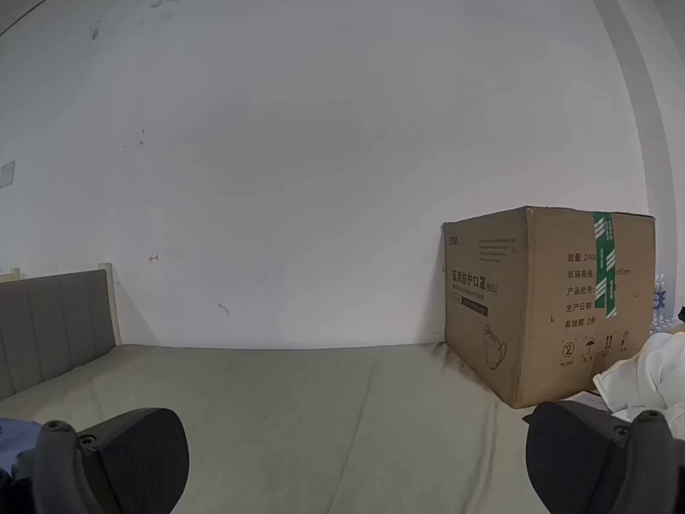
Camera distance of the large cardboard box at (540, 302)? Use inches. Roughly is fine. 24 in
